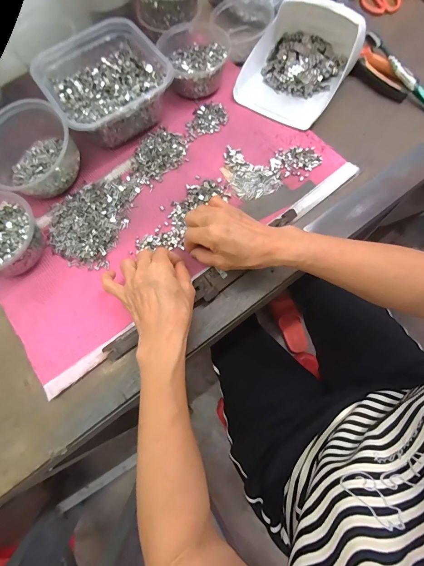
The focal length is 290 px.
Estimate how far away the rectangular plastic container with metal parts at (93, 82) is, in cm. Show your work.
Edge pixels: (74, 35), (145, 130)
Actual size: about 18.5 cm
Apparent size = sqrt((145 - 74)^2 + (130 - 35)^2) = 119 px
Depth = focal length * actual size / apparent size = 290 * 18.5 / 119 = 45.1 cm
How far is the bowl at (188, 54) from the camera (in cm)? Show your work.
Edge pixels: (194, 19), (194, 99)
Actual size: about 13.2 cm
Apparent size = 99 - 19 = 80 px
Depth = focal length * actual size / apparent size = 290 * 13.2 / 80 = 47.9 cm
